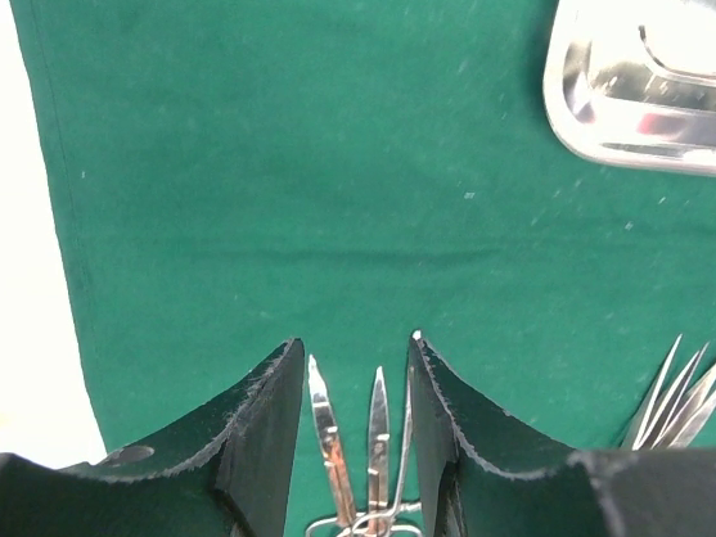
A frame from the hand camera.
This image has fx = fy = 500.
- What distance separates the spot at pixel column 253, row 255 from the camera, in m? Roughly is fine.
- The spot at pixel column 253, row 255 sits about 0.22 m away.
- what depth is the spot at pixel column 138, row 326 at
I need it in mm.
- It's roughly 231 mm from the lens.
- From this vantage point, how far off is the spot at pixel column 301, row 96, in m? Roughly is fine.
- About 0.19 m from the camera.
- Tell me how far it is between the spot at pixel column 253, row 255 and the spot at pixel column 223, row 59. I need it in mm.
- Straight line: 79 mm.
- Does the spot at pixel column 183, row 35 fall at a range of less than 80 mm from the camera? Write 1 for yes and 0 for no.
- 0
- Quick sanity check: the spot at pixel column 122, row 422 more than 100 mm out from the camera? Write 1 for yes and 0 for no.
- 1
